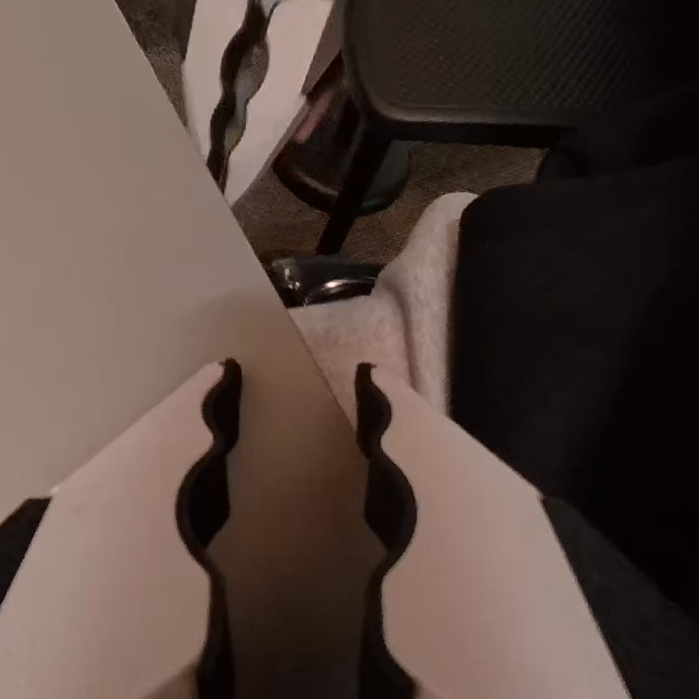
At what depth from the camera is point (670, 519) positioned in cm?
16.4

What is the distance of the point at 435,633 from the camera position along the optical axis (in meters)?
0.072

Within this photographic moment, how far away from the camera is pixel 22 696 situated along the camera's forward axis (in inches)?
2.41

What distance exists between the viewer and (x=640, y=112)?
0.263 m

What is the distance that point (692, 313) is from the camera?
7.24 inches

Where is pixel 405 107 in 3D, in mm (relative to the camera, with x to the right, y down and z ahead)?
(19, -87, 264)

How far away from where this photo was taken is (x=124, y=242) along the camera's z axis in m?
0.163

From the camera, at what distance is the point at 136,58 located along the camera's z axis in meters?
0.186

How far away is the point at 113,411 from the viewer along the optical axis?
145 millimetres

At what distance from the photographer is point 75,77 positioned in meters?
0.178
